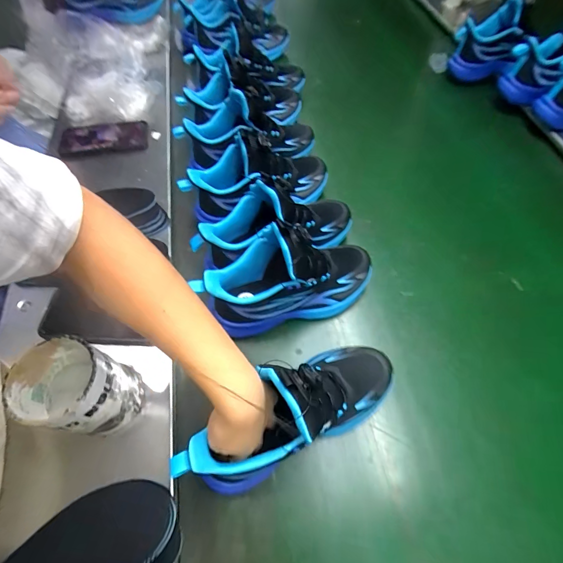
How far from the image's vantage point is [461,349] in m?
0.465

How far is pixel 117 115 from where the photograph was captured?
705mm

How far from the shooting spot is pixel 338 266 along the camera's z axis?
469 mm

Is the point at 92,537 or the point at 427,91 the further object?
the point at 427,91

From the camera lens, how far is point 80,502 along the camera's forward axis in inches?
12.07

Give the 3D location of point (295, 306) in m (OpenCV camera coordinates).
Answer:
(0.019, 0.034, 0.441)

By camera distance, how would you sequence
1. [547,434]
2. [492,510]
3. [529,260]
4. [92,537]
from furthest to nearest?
[529,260], [547,434], [492,510], [92,537]

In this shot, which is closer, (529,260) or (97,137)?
(529,260)

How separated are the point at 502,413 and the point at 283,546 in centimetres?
32.0

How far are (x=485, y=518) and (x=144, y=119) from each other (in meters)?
0.871

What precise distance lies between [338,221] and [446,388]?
28.8cm

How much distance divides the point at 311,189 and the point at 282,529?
0.496 meters

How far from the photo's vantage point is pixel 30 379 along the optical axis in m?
0.329

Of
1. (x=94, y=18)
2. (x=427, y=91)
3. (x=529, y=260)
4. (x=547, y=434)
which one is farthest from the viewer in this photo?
(x=427, y=91)

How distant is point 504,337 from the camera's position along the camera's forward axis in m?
0.477

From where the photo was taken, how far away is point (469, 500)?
37.5 centimetres

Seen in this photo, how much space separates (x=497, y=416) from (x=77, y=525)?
49.0 centimetres

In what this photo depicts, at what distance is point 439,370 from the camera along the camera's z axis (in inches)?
17.80

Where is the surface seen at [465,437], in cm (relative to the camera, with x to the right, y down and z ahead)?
(23.3, 19.8, 41.1)

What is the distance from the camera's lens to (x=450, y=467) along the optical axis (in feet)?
1.289

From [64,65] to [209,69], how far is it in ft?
1.350

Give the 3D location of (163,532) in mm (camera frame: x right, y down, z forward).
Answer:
(-108, 231, 298)

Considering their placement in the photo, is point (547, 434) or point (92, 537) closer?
point (92, 537)
